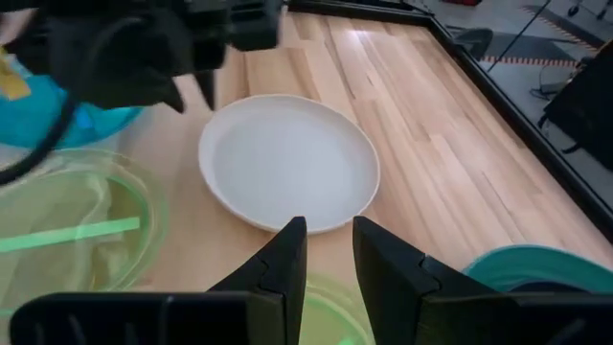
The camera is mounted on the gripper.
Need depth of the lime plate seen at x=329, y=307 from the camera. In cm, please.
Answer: 24.7 centimetres from the camera.
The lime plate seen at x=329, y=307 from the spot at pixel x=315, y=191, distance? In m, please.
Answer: roughly 0.115 metres
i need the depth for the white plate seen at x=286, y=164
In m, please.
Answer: 0.335 metres.
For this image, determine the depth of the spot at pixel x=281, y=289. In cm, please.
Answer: The camera is 5.9 centimetres from the spot at pixel x=281, y=289.
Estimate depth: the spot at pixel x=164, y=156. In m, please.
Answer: 0.309 metres or so.
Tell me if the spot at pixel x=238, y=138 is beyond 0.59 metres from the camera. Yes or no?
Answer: no
